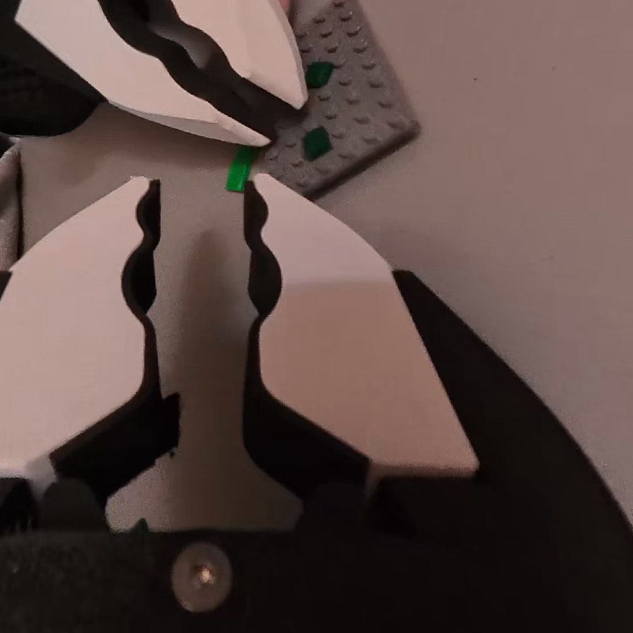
Find the distance between the point at (324, 235) and the camera.
approx. 10.6 cm

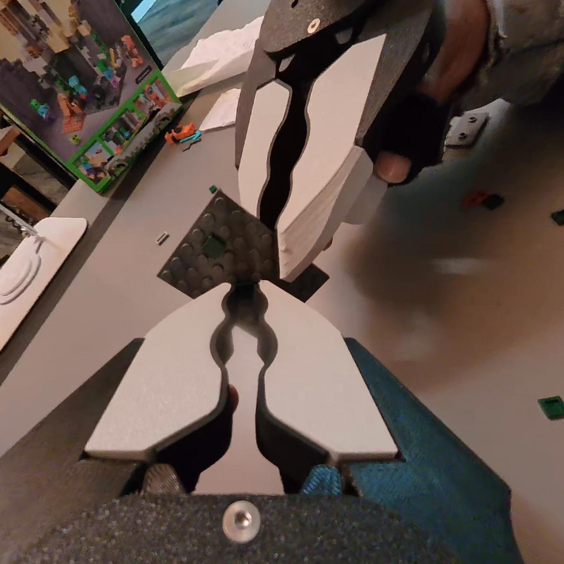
Find the distance between the point at (349, 107) and the camera.
approx. 12.4 cm

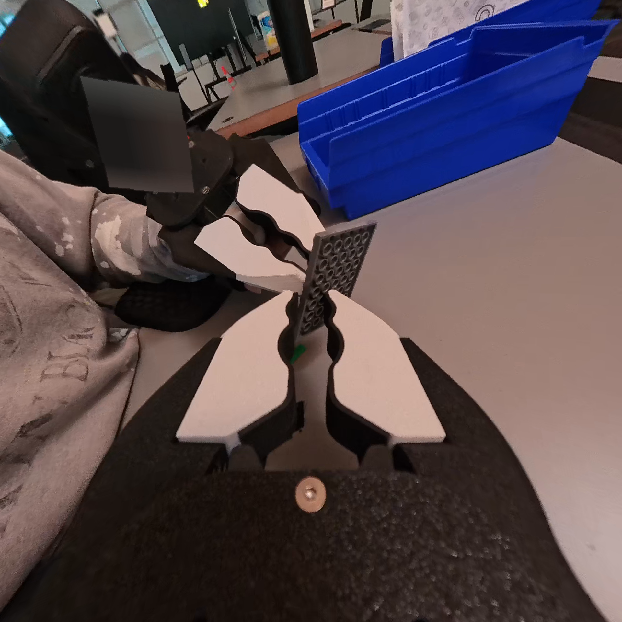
Find the distance between the point at (280, 495) and the camera.
approx. 4.9 cm

